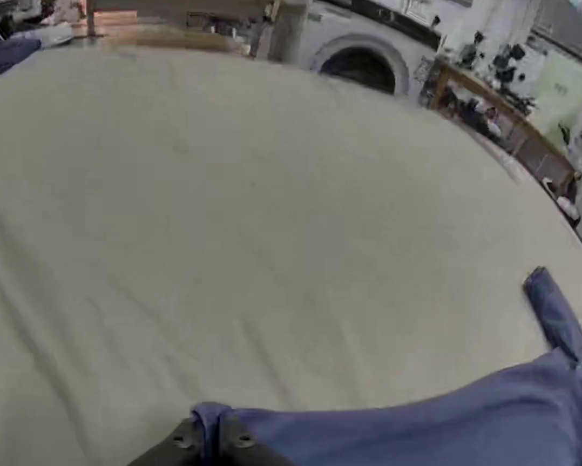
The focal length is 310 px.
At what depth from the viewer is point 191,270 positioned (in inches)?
7.66

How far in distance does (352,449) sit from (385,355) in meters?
0.080

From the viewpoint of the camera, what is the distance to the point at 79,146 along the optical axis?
0.253 metres

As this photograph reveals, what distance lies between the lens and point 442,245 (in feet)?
1.084

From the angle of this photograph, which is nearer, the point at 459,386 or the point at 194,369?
the point at 194,369

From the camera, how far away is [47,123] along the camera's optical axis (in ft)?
0.886

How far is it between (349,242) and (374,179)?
0.144m

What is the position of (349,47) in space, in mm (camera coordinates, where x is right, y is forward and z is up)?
(271, 1104, 732)

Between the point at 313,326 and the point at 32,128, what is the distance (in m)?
0.365

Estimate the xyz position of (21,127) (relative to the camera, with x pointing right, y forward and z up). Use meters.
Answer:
(-0.301, 0.254, 0.144)

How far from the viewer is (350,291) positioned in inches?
9.10

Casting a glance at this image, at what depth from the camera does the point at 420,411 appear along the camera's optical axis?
6.29 inches

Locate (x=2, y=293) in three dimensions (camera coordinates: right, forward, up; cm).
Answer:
(-17.7, 12.9, -3.2)

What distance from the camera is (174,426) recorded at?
124mm

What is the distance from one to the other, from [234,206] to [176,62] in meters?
0.466

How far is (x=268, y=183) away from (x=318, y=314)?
0.461ft

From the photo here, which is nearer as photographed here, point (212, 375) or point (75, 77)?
point (212, 375)

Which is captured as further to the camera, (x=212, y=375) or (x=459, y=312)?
(x=459, y=312)

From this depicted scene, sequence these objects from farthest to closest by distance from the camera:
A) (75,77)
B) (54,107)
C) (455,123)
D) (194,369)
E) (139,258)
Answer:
(455,123) > (75,77) > (54,107) > (139,258) > (194,369)

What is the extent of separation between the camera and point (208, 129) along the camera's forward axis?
34.1 cm

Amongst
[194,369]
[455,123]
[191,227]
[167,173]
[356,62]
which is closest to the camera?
[194,369]

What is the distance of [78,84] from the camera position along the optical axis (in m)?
0.368

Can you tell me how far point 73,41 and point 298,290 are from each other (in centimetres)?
392.8
